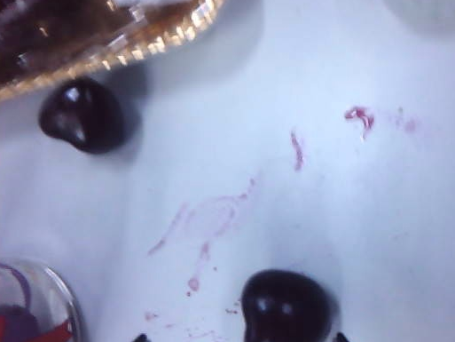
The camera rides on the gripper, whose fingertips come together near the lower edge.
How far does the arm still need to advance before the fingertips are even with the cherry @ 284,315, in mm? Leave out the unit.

17

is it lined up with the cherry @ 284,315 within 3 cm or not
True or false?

true

